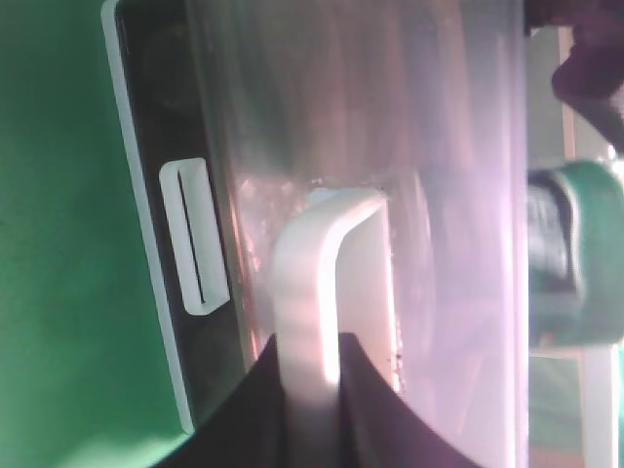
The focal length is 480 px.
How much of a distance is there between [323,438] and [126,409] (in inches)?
12.09

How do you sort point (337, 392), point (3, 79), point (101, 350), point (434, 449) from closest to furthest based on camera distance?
point (434, 449), point (337, 392), point (3, 79), point (101, 350)

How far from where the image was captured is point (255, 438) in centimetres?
7.0

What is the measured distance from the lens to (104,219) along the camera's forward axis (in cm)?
34.2

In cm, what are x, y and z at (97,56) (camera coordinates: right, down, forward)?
(-15.6, -11.5, 34.7)

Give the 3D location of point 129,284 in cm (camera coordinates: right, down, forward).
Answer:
(-13.7, 5.0, 35.7)

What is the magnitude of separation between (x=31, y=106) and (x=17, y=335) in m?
0.140

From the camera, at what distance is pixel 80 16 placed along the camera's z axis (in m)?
0.338

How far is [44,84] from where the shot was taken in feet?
1.017

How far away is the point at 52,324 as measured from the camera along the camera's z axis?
11.89 inches

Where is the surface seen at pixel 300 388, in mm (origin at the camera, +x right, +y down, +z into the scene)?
(-2, 32, 89)

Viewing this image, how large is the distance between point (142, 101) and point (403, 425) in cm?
32.4

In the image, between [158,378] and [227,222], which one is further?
[158,378]

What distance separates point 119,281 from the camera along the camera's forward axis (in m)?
0.349

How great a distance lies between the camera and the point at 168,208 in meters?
0.318

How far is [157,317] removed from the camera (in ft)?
1.243

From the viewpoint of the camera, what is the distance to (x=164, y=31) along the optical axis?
33.0cm

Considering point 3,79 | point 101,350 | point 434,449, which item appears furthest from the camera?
point 101,350

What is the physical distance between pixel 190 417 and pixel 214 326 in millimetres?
91

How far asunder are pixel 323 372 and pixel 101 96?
0.324 metres

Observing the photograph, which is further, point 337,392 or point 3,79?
point 3,79

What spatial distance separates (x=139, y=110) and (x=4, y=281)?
0.144 meters
